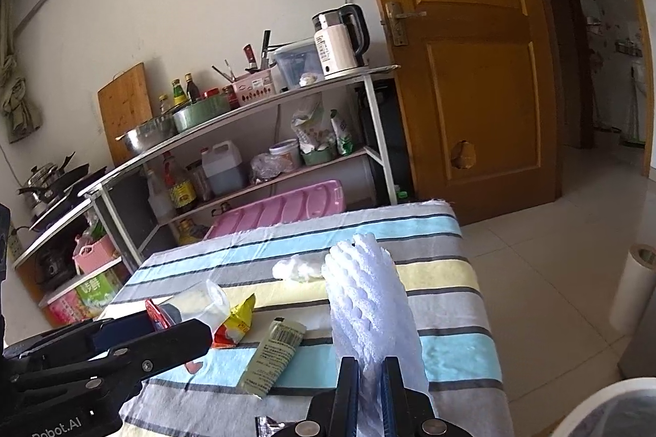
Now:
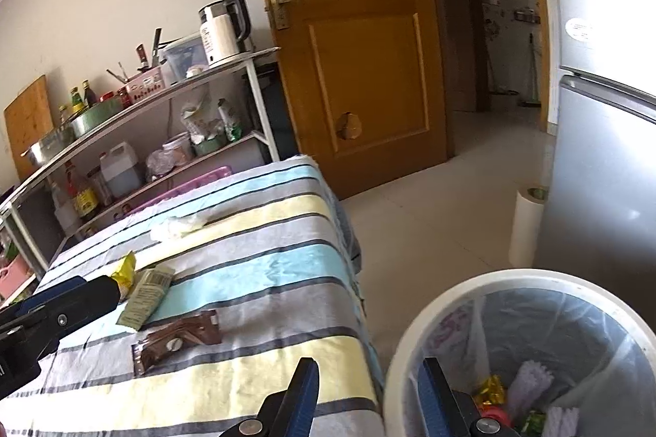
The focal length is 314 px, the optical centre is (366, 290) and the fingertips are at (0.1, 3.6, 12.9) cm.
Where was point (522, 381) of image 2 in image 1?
out of view
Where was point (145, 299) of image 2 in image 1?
[273, 360]
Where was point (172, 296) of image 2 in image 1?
[304, 360]
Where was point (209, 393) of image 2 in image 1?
out of view
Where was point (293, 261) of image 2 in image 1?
[453, 352]
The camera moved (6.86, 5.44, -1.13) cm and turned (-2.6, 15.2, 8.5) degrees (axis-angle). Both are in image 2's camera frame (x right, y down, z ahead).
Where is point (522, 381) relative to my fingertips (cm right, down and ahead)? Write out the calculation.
Match in image 1: out of view, so can't triangulate
Depth by eye ≈ 30.5 cm
Right of the camera ≈ 17.2 cm
Down from the camera ≈ 10.0 cm
From the fingertips = (right, down, depth) − fingertips = (17.2, 10.0, 30.5) − (0.1, 3.6, 12.9) = (17.1, 6.4, 17.6) cm
Is that point where the fingertips would close? no
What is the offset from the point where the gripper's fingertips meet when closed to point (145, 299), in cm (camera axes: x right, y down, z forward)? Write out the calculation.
Match in image 1: (273, 360)
Lens distortion: noticeable, but triangulation still works here
With the camera's turn undone = (273, 360) rotated by (2.6, -15.2, -8.5) degrees = (186, 374)
Shift in y = 374 − 299 = 75 px
Pixels from centre = 374 − 290 = 84 px
Depth = (focal length × move down − pixels from centre × move ahead) / shift = (314 × 5.44 − 84 × (-1.13)) / 75 = (1708.16 − (-94.92)) / 75 = 1803.08 / 75 = 24.0 cm
Right of the camera ≈ -20.6 cm
Down from the camera ≈ 0.8 cm
From the fingertips = (right, down, depth) − fingertips = (-20.6, 0.8, 24.0) − (0.1, 3.6, 12.9) = (-20.7, -2.8, 11.1) cm
Is that point where the fingertips would close? no
